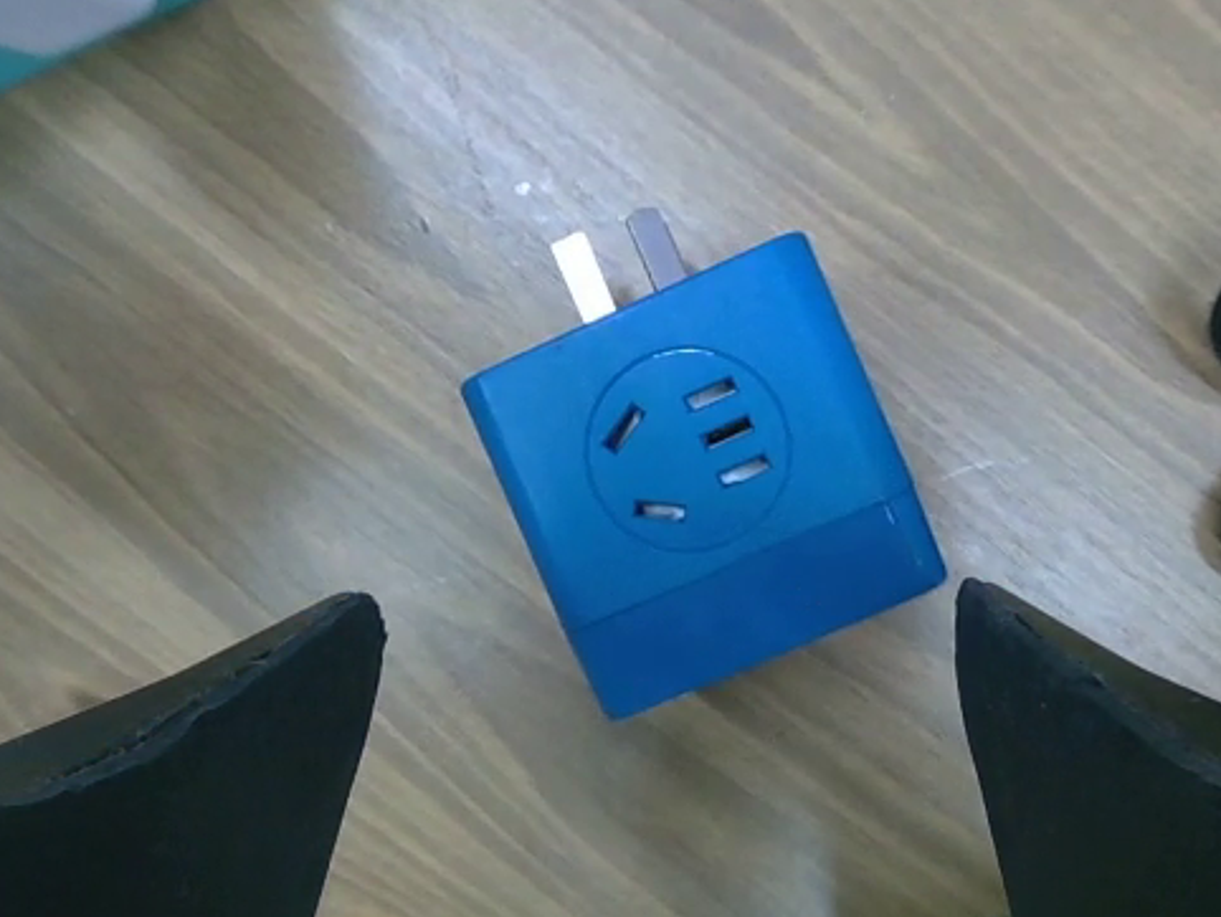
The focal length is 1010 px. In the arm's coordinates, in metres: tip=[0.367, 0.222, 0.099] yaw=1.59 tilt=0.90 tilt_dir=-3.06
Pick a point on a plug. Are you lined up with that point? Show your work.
Plug: pixel (702, 472)
Spot straight below the gripper: (667, 607)
Error right in the picture ≈ 0.005 m
Error up in the picture ≈ 0.020 m
Picture right, in the arm's axes = (cos(yaw), sin(yaw)) = (cos(1.59), sin(1.59)) = (-0.019, 1.000)
Picture up, in the arm's axes = (-sin(yaw), cos(yaw)) = (-1.000, -0.019)
Move = error right × picture right + error up × picture up = 0.005 × (-0.019, 1.000) + 0.020 × (-1.000, -0.019) = (-0.020, 0.005) m
Goal = tip + move = (0.367, 0.222) + (-0.020, 0.005) = (0.347, 0.227) m
Distance to move = √((-0.020)² + 0.005²) = 0.021 m
Lined up (within 0.02 m)? 0.021 ≥ 0.02, so no
